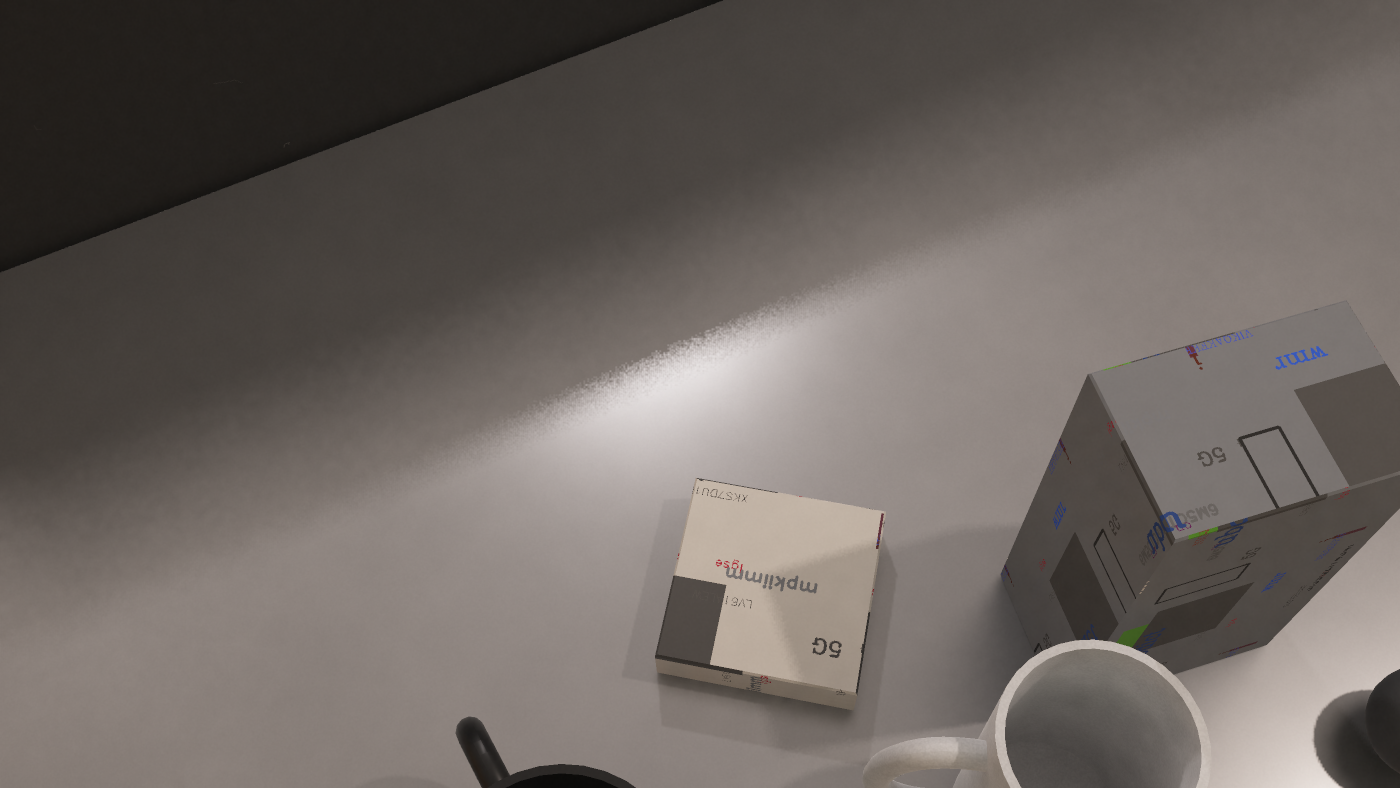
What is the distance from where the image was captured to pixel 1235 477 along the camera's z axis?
0.432 meters

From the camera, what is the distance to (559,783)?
47.3 cm

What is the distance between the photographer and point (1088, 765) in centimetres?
55.4

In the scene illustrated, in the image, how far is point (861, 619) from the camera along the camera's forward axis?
0.567 meters

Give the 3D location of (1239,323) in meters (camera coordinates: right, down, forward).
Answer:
(0.242, -0.032, 0.653)

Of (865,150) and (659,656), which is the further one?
(865,150)

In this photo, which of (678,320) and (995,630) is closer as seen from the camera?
(995,630)

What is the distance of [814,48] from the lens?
735 mm

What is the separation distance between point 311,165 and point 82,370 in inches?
5.65

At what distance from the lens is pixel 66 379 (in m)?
0.649

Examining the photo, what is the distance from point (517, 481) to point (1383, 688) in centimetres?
34.9

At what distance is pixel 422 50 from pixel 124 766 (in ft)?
1.131

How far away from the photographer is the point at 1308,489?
0.430 meters

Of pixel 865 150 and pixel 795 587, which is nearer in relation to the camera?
pixel 795 587

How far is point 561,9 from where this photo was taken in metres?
0.711

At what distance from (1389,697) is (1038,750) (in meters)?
0.128

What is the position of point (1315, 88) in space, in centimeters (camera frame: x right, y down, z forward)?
(30.3, -15.0, 71.7)
